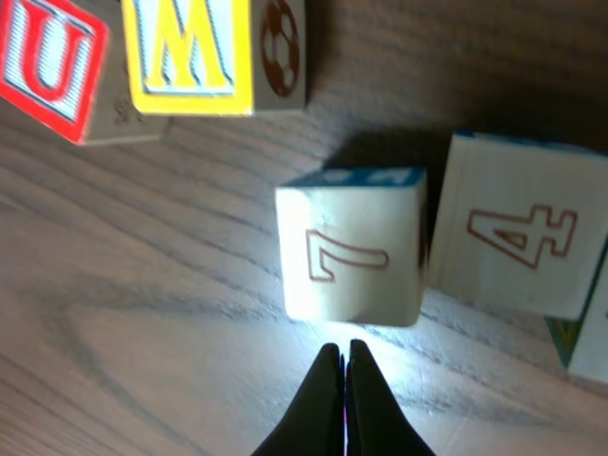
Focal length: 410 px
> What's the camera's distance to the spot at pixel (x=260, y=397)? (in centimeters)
Around 14.1 centimeters
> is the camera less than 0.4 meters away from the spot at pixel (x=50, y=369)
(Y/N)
Y
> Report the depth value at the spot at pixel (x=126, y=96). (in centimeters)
Around 10.4 centimeters
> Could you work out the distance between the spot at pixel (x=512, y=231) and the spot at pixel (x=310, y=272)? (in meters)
Around 0.040 meters
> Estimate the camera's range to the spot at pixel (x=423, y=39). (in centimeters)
Around 9.5 centimeters
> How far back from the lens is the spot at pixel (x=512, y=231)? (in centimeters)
Around 7.1 centimeters
